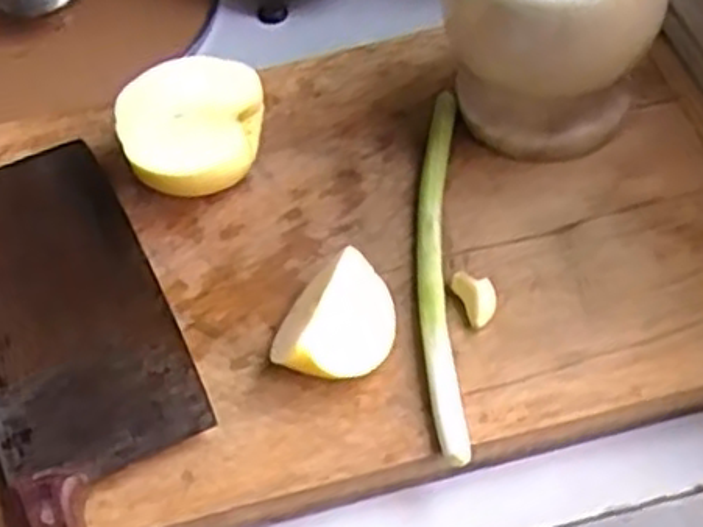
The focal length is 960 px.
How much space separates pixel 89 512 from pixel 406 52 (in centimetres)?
34.4

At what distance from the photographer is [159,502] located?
17.35 inches

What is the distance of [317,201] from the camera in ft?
1.782

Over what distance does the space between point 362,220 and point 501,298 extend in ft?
0.298

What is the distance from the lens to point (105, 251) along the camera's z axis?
0.513 metres

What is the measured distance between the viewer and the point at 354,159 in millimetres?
563

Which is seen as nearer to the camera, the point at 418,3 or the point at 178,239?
the point at 178,239

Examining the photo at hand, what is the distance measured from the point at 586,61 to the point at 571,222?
86 millimetres

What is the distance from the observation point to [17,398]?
0.462 m

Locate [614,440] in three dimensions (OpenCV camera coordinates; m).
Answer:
(0.131, 0.088, 0.480)

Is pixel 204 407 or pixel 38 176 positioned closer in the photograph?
pixel 204 407

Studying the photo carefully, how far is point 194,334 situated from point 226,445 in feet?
0.229

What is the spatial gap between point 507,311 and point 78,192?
255 mm

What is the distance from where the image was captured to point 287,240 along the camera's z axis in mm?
527

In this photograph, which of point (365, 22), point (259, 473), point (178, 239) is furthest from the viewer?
point (365, 22)

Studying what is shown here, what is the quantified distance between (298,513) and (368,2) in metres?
0.389

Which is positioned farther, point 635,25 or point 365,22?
point 365,22

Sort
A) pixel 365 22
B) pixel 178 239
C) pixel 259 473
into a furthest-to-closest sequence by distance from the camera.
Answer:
pixel 365 22 → pixel 178 239 → pixel 259 473

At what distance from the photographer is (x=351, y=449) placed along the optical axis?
17.81 inches

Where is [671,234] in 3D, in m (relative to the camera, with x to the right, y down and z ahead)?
(0.169, -0.015, 0.510)

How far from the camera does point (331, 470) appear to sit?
44.2cm

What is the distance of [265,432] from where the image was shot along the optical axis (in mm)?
459

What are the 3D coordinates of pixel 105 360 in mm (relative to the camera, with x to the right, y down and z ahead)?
(-122, 48, 471)
